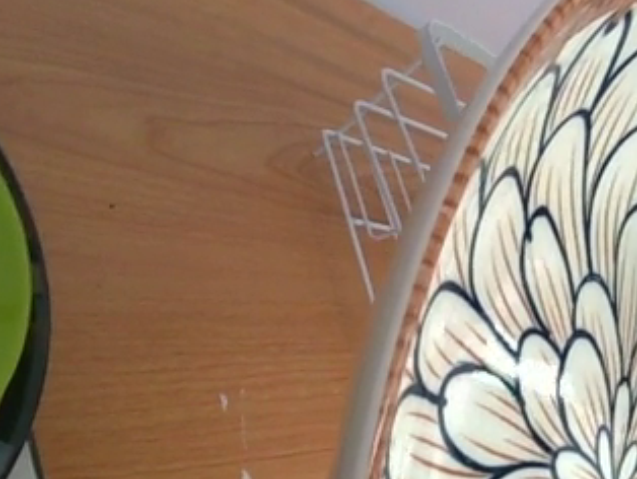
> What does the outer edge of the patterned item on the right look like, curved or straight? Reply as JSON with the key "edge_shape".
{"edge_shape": "curved"}
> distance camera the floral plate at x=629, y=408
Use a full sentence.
The distance between the lens and the floral plate at x=629, y=408 is 0.168 m.
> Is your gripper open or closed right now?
I can't tell, because no part of my gripper is clearly visible in this view.
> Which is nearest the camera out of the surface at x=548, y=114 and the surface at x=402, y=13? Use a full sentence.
Of the surface at x=548, y=114 and the surface at x=402, y=13, the camera is closer to the surface at x=548, y=114.
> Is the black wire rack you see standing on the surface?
The wire rack is white, not black.
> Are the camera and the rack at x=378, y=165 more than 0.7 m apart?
no
